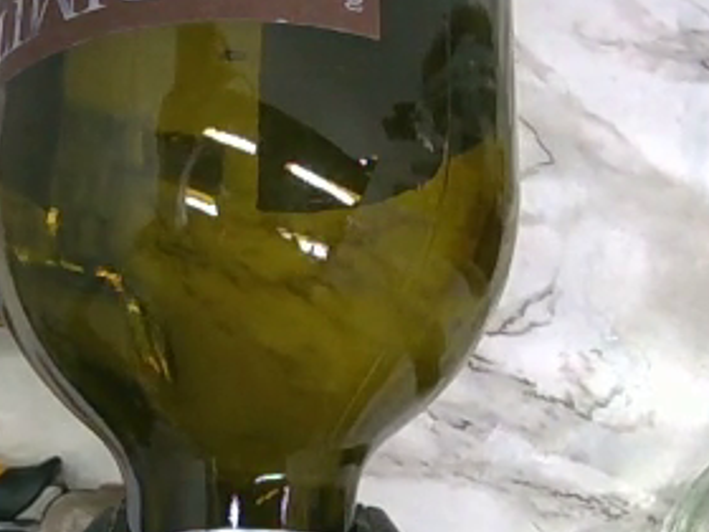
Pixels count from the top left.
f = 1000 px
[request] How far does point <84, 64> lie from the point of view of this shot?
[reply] about 111 millimeters
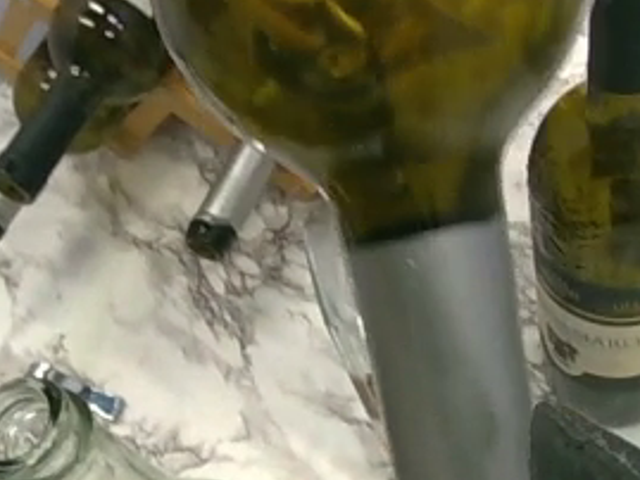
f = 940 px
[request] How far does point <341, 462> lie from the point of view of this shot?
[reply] about 525 millimeters
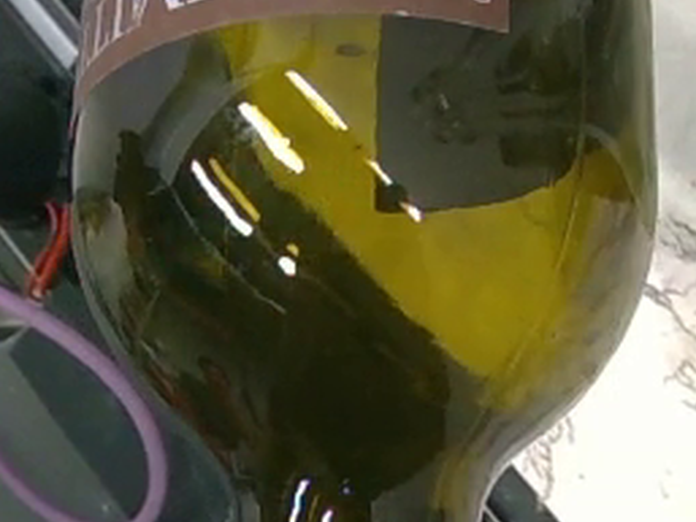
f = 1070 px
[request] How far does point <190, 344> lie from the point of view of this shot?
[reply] about 116 millimeters
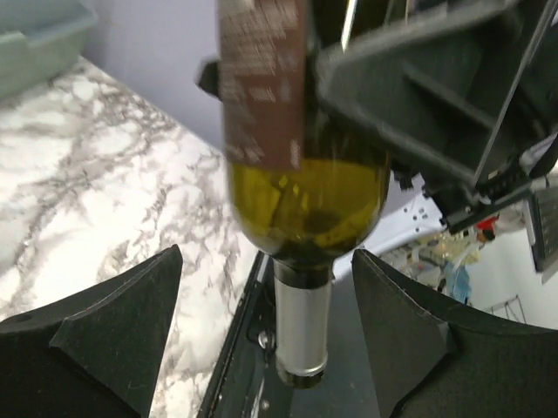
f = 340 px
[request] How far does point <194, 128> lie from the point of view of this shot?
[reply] about 778 millimeters
